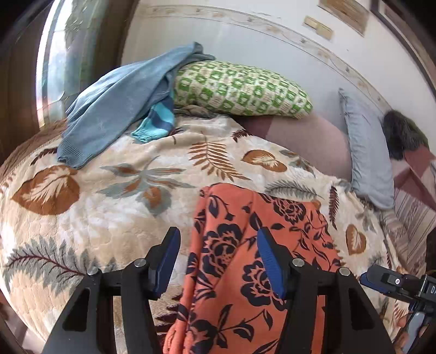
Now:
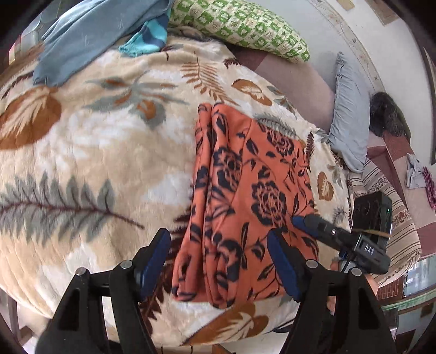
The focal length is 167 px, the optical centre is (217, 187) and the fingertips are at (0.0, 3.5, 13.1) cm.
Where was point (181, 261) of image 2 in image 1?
[171, 334]
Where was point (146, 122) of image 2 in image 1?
[150, 209]
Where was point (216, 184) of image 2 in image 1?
[201, 269]
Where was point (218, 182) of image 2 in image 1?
[202, 267]
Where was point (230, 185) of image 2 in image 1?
[215, 270]
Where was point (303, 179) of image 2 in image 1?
[320, 241]
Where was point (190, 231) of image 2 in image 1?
[178, 310]
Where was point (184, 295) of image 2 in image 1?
out of view
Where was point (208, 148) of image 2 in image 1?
[196, 235]
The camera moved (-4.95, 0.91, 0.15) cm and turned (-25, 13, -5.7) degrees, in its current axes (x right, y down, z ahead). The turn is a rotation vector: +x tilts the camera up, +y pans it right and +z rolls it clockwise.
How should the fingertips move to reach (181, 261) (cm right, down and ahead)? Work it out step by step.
In image 1: (171, 334)
Lens distortion: too large to triangulate
Estimated depth ≈ 13.7 cm
Right of the camera ≈ -3.2 cm
Down from the camera ≈ 6.6 cm
Offset = (right, down, depth) − fingertips = (-3.2, 6.6, 13.7) − (0.0, 3.5, 13.1) = (-3.2, 3.1, 0.6) cm
If I closed now, would that point be between the fingertips? no
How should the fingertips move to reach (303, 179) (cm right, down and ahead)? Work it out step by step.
In image 1: (320, 241)
Lens distortion: too large to triangulate
Estimated depth ≈ 27.2 cm
Right of the camera ≈ 15.4 cm
Down from the camera ≈ -1.4 cm
Offset = (right, down, depth) − fingertips = (15.4, -1.4, 27.2) − (0.0, 3.5, 13.1) = (15.4, -4.9, 14.1) cm
If I closed now, would that point be between the fingertips? no
